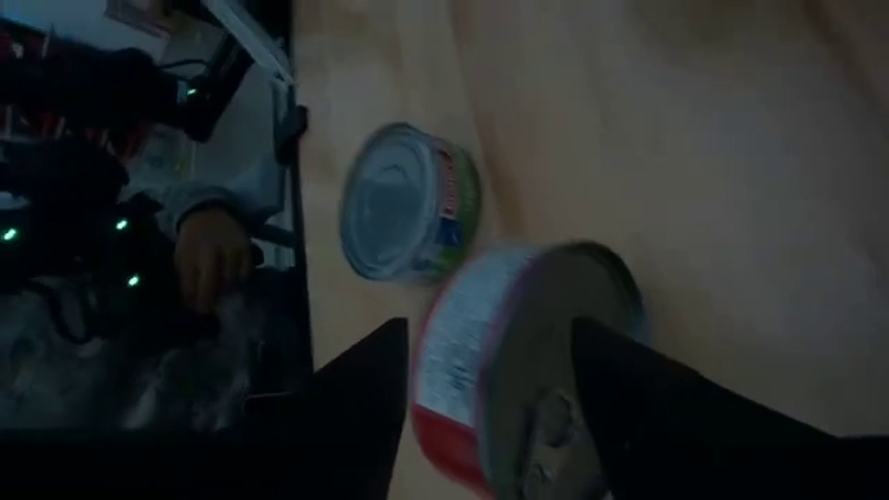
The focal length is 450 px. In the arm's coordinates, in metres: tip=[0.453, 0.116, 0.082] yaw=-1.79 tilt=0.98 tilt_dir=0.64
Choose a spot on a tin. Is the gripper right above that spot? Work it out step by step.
Tin: pixel (521, 349)
Going straight down, the gripper lands at: (496, 330)
Error right in the image ≈ 0.001 m
Error up in the image ≈ -0.005 m
Image right, in the arm's axes = (cos(yaw), sin(yaw)) = (cos(-1.79), sin(-1.79)) = (-0.217, -0.976)
Image up, in the arm's axes = (-sin(yaw), cos(yaw)) = (0.976, -0.217)
Move = error right × image right + error up × image up = 0.001 × (-0.217, -0.976) + (-0.005) × (0.976, -0.217) = (-0.005, 0.000) m
Goal = tip + move = (0.453, 0.116) + (-0.005, 0.000) = (0.448, 0.116) m
Length of the move = √((-0.005)² + 0.000²) = 0.005 m
Lined up (within 0.02 m)? 0.005 < 0.02, so yes
